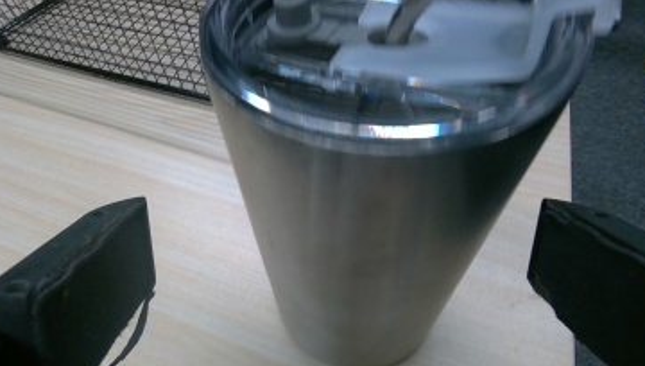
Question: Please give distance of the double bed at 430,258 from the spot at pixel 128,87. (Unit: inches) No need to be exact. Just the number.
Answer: Not in the image.

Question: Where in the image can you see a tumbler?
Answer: 384,191

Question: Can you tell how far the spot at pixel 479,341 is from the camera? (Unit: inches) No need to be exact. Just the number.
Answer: 8

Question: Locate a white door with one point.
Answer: Not in frame.

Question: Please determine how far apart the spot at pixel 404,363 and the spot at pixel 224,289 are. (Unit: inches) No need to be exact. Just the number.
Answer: 4

